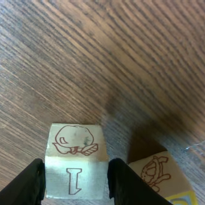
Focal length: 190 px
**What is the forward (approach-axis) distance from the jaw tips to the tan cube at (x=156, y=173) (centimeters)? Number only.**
1.0

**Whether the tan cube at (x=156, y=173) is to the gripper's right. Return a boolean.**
true

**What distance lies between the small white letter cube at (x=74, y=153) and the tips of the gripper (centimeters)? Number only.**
1.1

